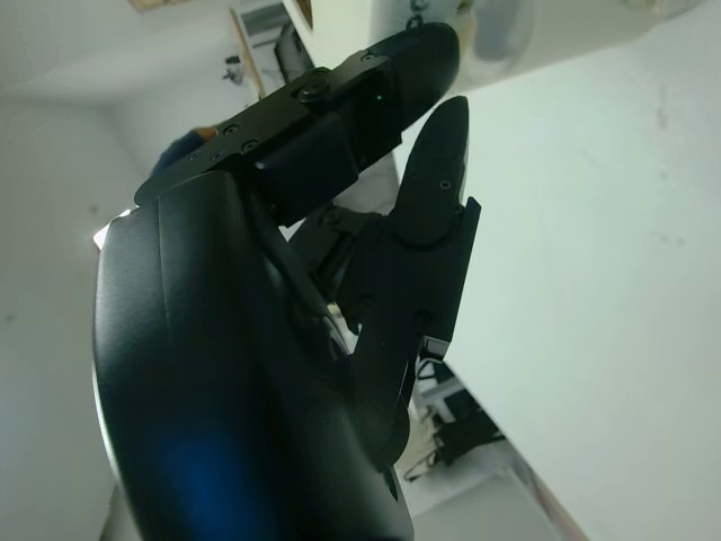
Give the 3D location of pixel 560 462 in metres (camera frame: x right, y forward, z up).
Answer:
(0.299, 0.476, -0.288)

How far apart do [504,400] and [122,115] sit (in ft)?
13.449

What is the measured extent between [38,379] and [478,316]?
2.894 meters

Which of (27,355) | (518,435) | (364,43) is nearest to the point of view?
(364,43)

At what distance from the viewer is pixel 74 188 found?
2768 mm

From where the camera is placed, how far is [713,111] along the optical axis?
0.532ft

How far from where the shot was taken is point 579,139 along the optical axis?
9.50 inches

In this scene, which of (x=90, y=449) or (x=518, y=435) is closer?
(x=518, y=435)

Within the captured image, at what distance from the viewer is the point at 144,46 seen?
2910mm

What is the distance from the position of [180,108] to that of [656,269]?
3939 mm

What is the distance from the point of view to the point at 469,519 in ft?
4.854

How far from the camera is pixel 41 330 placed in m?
2.271

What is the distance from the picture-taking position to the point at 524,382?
476mm

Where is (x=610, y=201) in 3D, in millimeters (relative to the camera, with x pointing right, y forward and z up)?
(186, 240, 44)

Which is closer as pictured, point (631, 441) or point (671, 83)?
point (671, 83)

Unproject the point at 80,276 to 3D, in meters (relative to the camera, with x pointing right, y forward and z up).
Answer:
(-2.138, 2.622, -0.119)

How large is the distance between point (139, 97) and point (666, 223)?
4111mm

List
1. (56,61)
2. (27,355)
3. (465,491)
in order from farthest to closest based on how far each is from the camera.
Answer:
(56,61) > (27,355) > (465,491)

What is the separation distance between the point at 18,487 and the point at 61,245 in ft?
5.356

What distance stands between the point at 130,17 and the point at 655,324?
376.0cm

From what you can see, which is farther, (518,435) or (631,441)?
(518,435)

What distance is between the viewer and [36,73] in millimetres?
2648

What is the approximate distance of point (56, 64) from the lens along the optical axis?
2.682 m
